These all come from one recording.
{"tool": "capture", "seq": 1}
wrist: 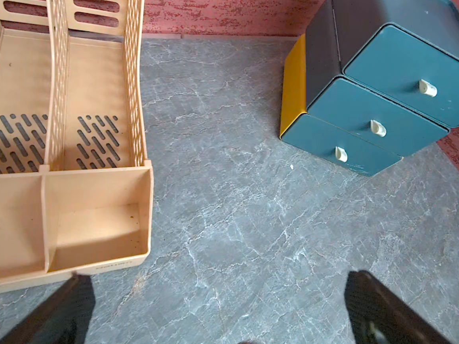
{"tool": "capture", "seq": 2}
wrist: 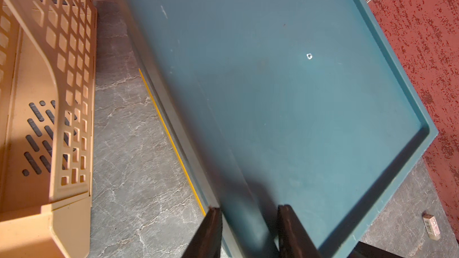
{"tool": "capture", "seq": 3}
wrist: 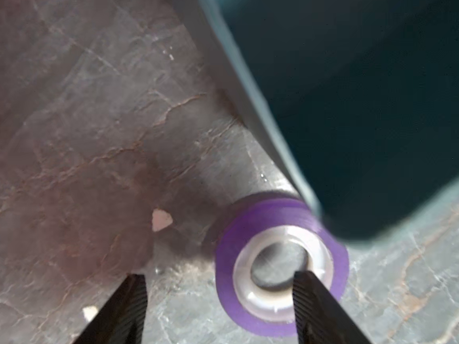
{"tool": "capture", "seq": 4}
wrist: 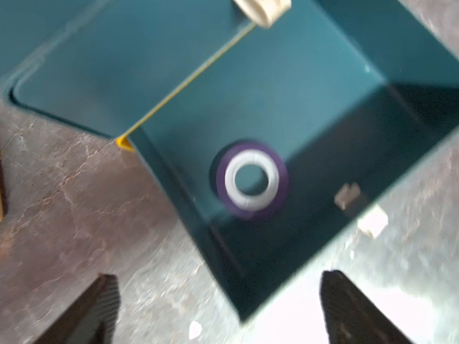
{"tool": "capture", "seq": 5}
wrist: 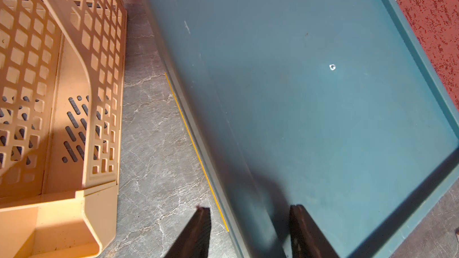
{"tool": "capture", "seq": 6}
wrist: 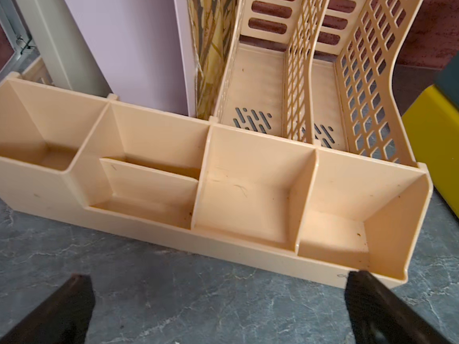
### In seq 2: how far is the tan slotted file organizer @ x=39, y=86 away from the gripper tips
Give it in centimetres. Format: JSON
{"answer_cm": 32.3}

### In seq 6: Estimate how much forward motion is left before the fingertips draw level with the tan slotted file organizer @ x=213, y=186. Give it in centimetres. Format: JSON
{"answer_cm": 13.0}

